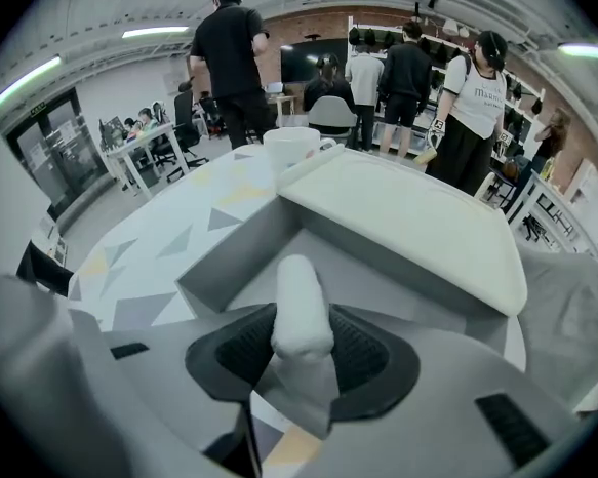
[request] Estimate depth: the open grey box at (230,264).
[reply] 14.2 cm
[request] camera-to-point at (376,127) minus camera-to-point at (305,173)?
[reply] 174.9 cm
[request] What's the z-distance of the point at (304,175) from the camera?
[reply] 16.8 cm
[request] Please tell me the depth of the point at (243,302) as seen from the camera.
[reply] 15.5 cm
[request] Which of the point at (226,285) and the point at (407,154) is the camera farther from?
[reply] the point at (407,154)
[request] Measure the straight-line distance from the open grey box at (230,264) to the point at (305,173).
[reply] 12.6 cm
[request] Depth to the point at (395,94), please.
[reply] 102.6 cm
